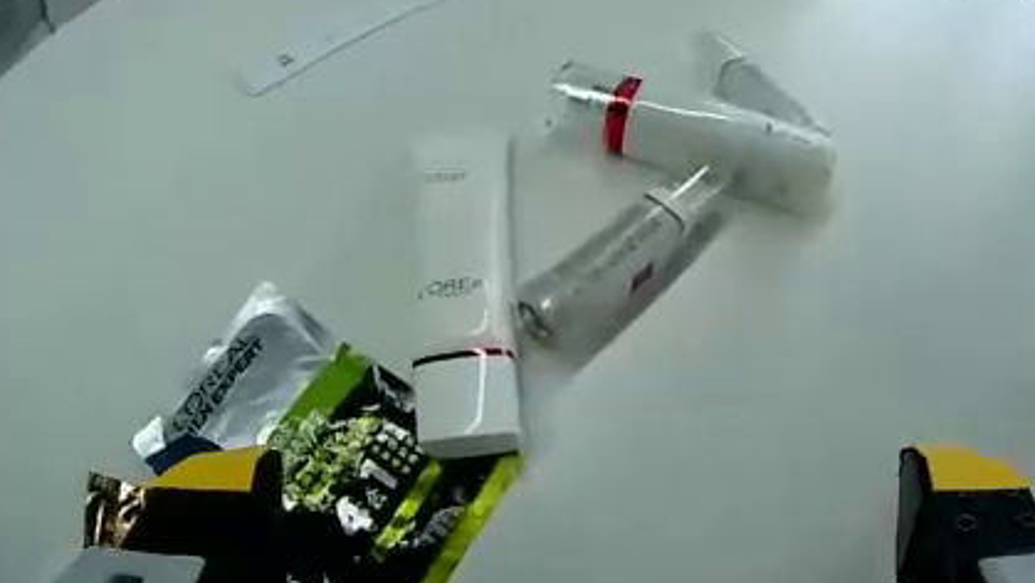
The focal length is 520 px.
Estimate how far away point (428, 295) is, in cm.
21.3
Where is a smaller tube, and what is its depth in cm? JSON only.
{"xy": [579, 295], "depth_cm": 21.9}
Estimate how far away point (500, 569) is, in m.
0.17
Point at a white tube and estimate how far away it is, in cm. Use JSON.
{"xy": [465, 366], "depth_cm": 19.0}
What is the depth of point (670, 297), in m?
0.25
